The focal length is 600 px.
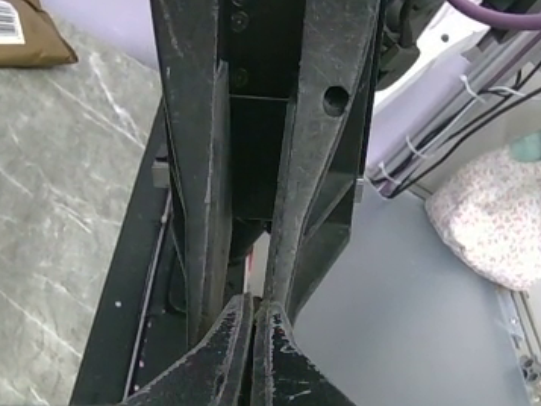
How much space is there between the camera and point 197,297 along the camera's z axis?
0.532 feet

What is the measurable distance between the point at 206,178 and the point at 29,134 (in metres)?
0.423

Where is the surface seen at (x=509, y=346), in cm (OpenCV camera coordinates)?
(32.1, 19.2, 77.6)

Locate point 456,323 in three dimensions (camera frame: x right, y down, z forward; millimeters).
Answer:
(236, 153, 737)

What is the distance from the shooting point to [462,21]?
0.487m

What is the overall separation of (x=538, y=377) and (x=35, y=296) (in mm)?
620

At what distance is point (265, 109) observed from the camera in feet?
0.658

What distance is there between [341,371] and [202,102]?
0.438m

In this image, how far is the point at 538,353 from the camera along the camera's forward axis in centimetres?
79.9

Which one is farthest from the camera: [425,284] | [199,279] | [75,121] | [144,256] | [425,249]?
[425,249]

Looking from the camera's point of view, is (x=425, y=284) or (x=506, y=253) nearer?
(x=425, y=284)

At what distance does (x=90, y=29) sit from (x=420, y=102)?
0.431m

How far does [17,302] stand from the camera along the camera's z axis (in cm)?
42.2

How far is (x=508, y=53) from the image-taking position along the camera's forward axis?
727 millimetres

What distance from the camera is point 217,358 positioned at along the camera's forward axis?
10.1cm

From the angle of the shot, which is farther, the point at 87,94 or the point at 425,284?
the point at 425,284

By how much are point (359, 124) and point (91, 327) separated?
324 mm

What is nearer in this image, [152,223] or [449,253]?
[152,223]

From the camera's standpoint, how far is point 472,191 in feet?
2.678

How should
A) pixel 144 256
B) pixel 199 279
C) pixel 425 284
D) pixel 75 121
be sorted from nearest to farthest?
pixel 199 279, pixel 144 256, pixel 75 121, pixel 425 284

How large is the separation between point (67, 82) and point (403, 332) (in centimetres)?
44.8

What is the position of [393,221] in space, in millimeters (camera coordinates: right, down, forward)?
(168, 27, 811)

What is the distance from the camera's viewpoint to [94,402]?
1.339ft
